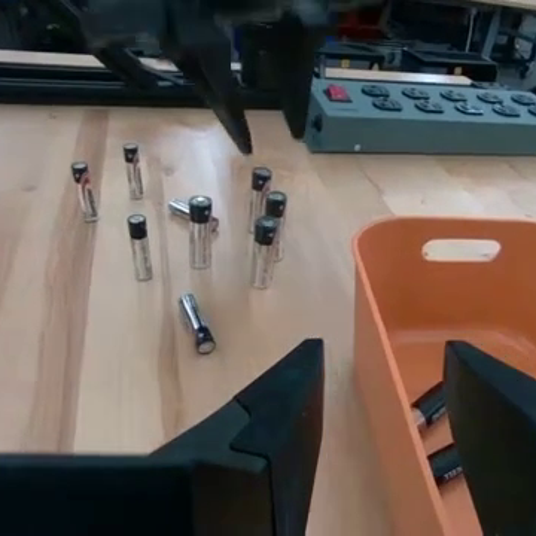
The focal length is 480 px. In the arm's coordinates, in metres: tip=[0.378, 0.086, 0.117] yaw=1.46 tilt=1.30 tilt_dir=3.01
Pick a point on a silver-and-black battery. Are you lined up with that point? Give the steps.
Silver-and-black battery: at (200, 203)
Going straight down, the gripper lands: below the picture
Error right in the picture ≈ -0.091 m
Error up in the picture ≈ 0.187 m
Picture right, in the arm's axes = (cos(yaw), sin(yaw)) = (cos(1.46), sin(1.46)) = (0.111, 0.994)
Picture up, in the arm's axes = (-sin(yaw), cos(yaw)) = (-0.994, 0.111)
Move = error right × picture right + error up × picture up = -0.091 × (0.111, 0.994) + 0.187 × (-0.994, 0.111) = (-0.196, -0.070) m
Goal = tip + move = (0.378, 0.086) + (-0.196, -0.070) = (0.182, 0.016) m
Distance to move = √((-0.196)² + (-0.070)²) = 0.208 m
Lined up (within 0.02 m)? 0.208 ≥ 0.02, so no
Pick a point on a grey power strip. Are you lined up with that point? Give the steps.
Grey power strip: at (369, 116)
Going straight down, the gripper lands: below the picture
Error right in the picture ≈ 0.025 m
Error up in the picture ≈ 0.405 m
Picture right, in the arm's axes = (cos(yaw), sin(yaw)) = (cos(1.46), sin(1.46)) = (0.111, 0.994)
Picture up, in the arm's axes = (-sin(yaw), cos(yaw)) = (-0.994, 0.111)
Move = error right × picture right + error up × picture up = 0.025 × (0.111, 0.994) + 0.405 × (-0.994, 0.111) = (-0.400, 0.070) m
Goal = tip + move = (0.378, 0.086) + (-0.400, 0.070) = (-0.022, 0.156) m
Distance to move = √((-0.400)² + 0.070²) = 0.406 m
Lined up (within 0.02 m)? 0.406 ≥ 0.02, so no
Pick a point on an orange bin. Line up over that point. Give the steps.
Orange bin: at (508, 302)
Going straight down, the gripper lands: below the picture
Error right in the picture ≈ 0.098 m
Error up in the picture ≈ 0.146 m
Picture right, in the arm's axes = (cos(yaw), sin(yaw)) = (cos(1.46), sin(1.46)) = (0.111, 0.994)
Picture up, in the arm's axes = (-sin(yaw), cos(yaw)) = (-0.994, 0.111)
Move = error right × picture right + error up × picture up = 0.098 × (0.111, 0.994) + 0.146 × (-0.994, 0.111) = (-0.134, 0.114) m
Goal = tip + move = (0.378, 0.086) + (-0.134, 0.114) = (0.244, 0.200) m
Distance to move = √((-0.134)² + 0.114²) = 0.176 m
Lined up already (within 0.02 m)? 0.176 ≥ 0.02, so no
